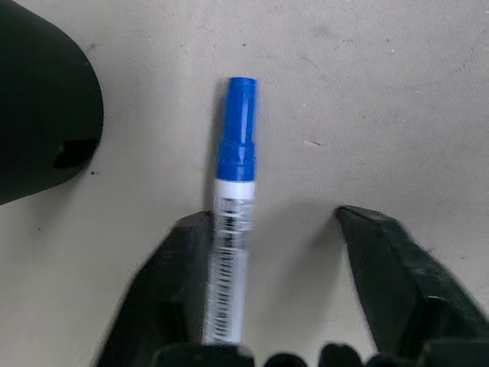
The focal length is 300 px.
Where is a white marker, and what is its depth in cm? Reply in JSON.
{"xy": [234, 180], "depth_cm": 10.0}
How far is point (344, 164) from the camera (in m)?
0.105
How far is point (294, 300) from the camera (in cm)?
11.8
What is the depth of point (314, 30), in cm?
9.6
